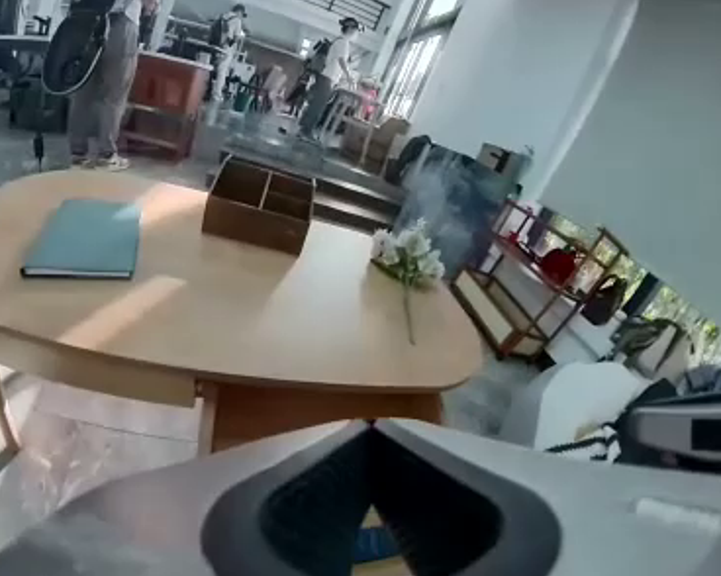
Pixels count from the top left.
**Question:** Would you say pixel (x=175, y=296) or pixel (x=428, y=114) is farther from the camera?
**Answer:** Pixel (x=428, y=114)

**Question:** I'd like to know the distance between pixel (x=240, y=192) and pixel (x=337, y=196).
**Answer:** Approx. 185.5cm

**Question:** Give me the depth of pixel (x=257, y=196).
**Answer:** Approx. 56.1cm

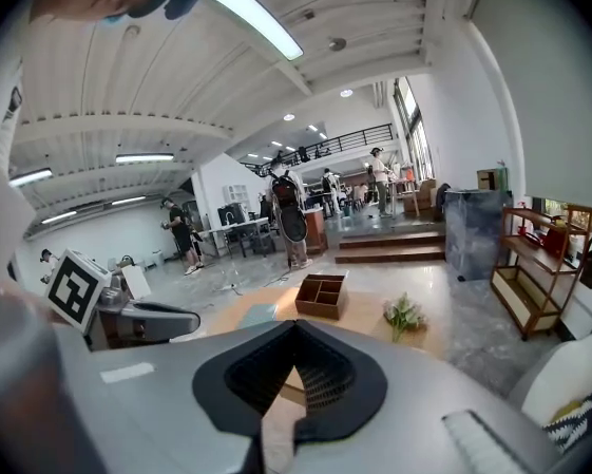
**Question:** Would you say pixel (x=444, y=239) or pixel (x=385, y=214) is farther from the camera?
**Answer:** Pixel (x=385, y=214)

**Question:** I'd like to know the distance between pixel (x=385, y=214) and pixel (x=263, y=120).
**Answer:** Approx. 313.1cm

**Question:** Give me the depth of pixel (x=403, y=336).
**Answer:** Approx. 39.7cm

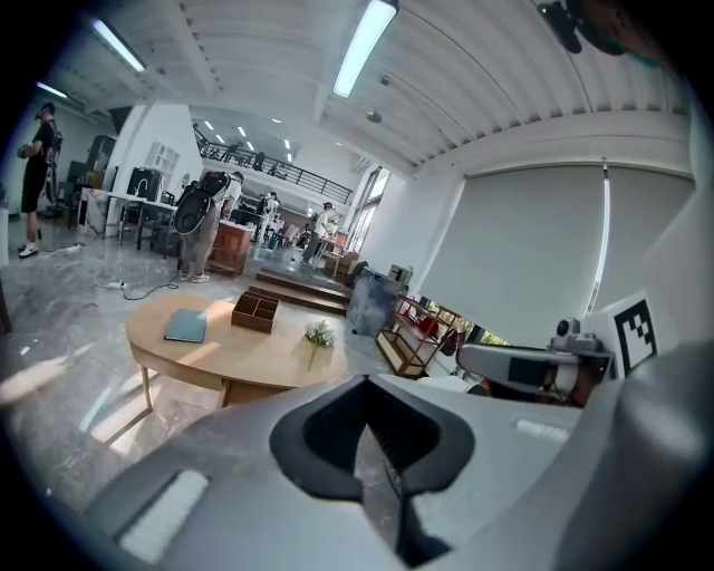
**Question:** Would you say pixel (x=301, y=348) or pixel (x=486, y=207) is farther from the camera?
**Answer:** Pixel (x=486, y=207)

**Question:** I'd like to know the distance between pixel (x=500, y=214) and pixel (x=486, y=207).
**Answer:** Approx. 21.0cm

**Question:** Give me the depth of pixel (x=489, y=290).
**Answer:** Approx. 137.1cm

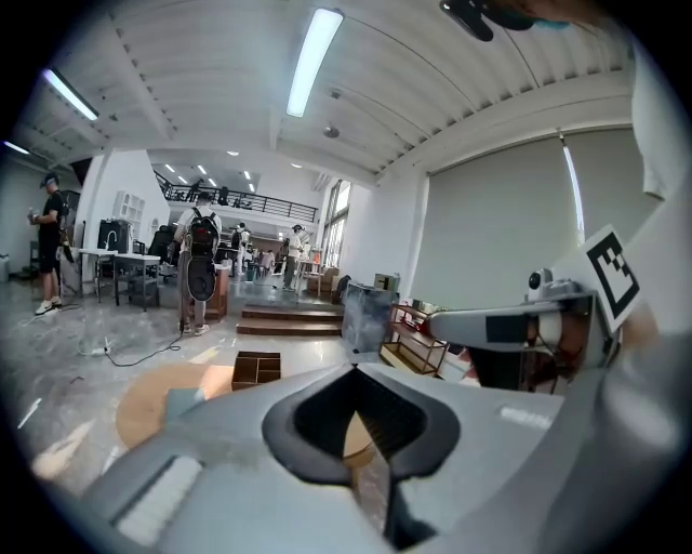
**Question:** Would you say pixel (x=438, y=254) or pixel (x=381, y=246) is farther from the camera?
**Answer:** Pixel (x=381, y=246)

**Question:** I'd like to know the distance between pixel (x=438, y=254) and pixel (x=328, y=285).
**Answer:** Approx. 262.8cm

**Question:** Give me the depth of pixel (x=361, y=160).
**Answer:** Approx. 235.5cm

